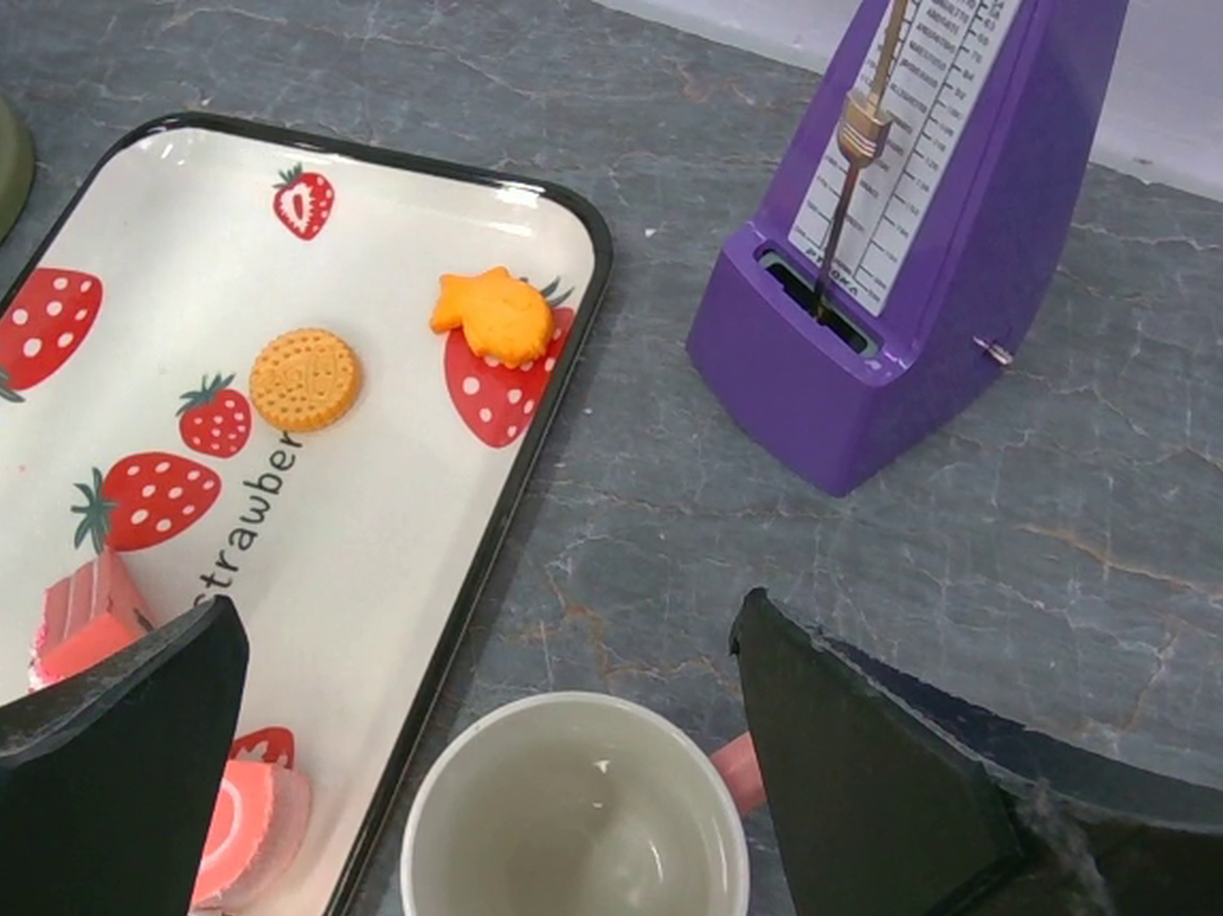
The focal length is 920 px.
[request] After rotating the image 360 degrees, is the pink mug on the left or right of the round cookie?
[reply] right
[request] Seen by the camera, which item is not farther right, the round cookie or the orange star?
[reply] the round cookie
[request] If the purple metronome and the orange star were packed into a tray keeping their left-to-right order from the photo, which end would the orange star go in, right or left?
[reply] left
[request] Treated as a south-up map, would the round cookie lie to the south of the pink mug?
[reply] yes
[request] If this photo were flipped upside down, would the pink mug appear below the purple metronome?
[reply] no
